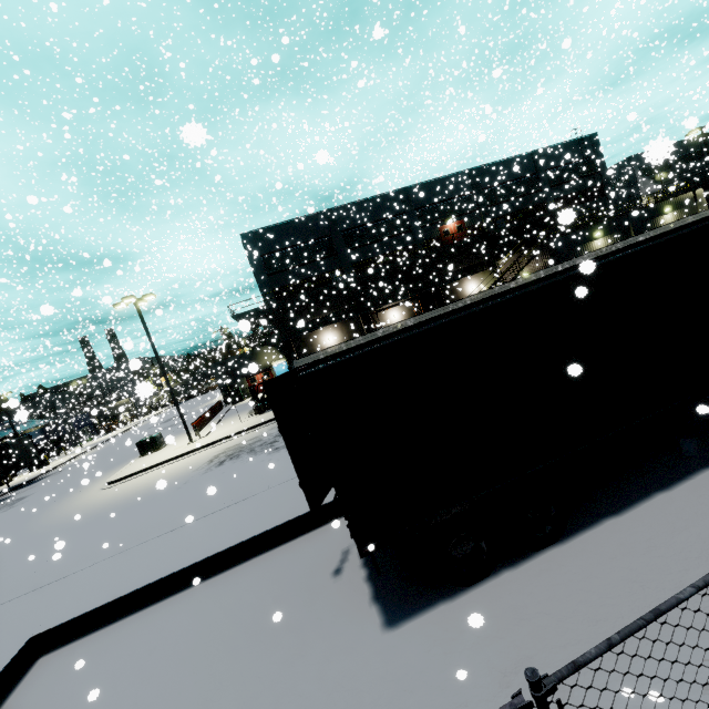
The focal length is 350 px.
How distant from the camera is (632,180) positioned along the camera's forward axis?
61.5 metres

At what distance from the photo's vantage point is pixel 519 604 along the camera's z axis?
4.78 metres

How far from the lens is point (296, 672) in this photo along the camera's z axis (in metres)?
4.93

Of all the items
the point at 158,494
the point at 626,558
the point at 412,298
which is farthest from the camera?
the point at 412,298

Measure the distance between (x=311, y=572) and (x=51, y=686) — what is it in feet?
16.2

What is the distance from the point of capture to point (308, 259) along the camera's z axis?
33812 mm

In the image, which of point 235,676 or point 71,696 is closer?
point 235,676

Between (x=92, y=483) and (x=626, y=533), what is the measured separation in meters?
28.3

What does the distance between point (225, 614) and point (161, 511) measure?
7.97 metres

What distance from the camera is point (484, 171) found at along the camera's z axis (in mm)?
37375

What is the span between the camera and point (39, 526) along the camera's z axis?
17.0 metres

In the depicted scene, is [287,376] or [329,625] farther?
[287,376]

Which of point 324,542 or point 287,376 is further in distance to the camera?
point 324,542

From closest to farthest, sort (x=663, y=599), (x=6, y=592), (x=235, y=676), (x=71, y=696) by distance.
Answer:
(x=663, y=599) → (x=235, y=676) → (x=71, y=696) → (x=6, y=592)

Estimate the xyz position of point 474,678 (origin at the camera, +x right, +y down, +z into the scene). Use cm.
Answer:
(139, 373, 409)

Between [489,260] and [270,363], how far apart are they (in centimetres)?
2649

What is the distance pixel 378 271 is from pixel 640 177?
59962 mm

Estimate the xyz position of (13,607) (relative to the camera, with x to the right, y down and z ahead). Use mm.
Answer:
(-8528, 6337, 8875)

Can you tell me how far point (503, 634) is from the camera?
176 inches

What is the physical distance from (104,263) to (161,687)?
676cm

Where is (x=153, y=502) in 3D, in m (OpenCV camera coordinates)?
(-8.17, 6.01, 14.41)

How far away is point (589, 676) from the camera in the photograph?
11.9 ft

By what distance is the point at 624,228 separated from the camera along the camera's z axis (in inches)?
1239
